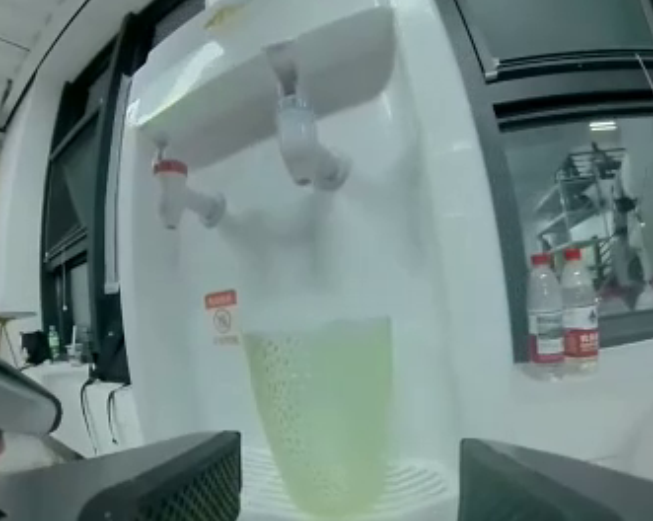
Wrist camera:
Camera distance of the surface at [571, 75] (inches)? 22.4 inches
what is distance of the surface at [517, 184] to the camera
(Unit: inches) 27.9 inches
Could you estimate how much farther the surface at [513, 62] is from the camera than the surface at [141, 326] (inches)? 15.4 inches
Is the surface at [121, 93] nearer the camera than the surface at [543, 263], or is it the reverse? The surface at [543, 263]
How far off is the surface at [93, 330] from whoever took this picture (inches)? 48.9 inches
